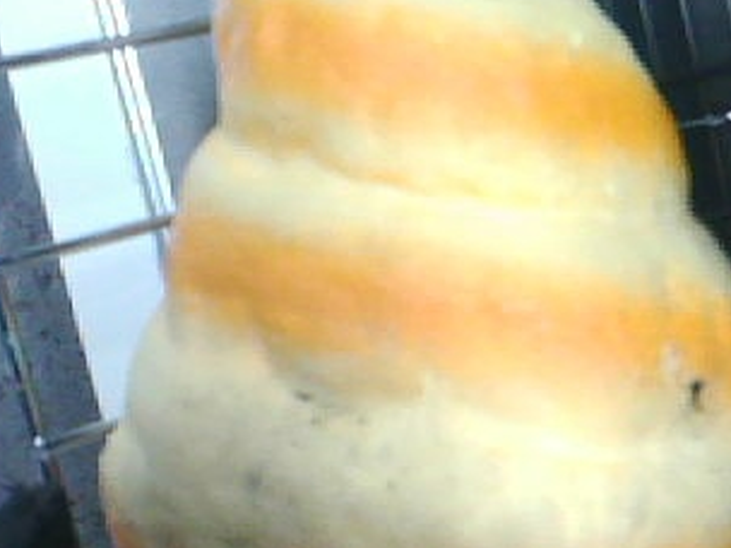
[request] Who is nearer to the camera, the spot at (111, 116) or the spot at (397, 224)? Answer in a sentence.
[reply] For the spot at (111, 116) versus the spot at (397, 224), closer to the camera is the spot at (397, 224).
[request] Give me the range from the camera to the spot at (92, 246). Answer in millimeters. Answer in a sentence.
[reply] The spot at (92, 246) lies at roughly 184 millimetres from the camera.
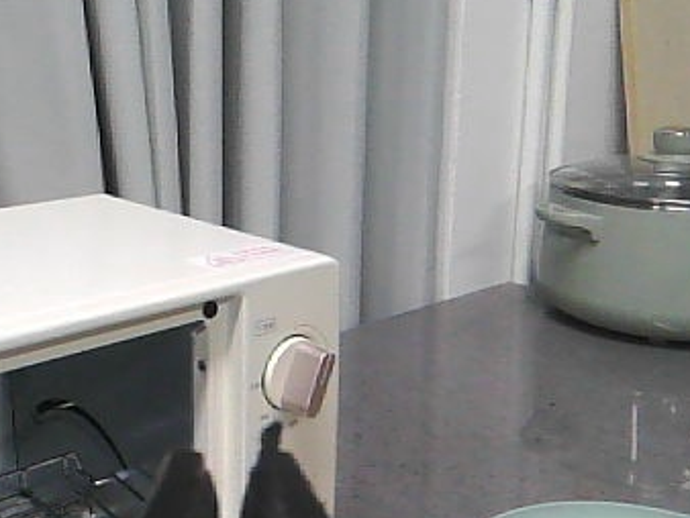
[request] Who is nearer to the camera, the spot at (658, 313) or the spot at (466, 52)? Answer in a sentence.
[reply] For the spot at (658, 313) versus the spot at (466, 52), closer to the camera is the spot at (658, 313).
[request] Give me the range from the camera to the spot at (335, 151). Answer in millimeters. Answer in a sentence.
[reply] The spot at (335, 151) lies at roughly 972 millimetres from the camera.
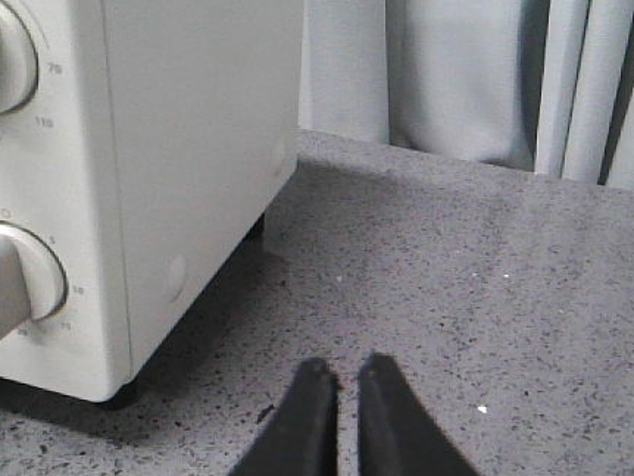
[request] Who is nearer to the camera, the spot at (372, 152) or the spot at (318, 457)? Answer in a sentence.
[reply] For the spot at (372, 152) versus the spot at (318, 457), closer to the camera is the spot at (318, 457).
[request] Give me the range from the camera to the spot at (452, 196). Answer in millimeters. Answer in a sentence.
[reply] The spot at (452, 196) lies at roughly 484 millimetres from the camera.
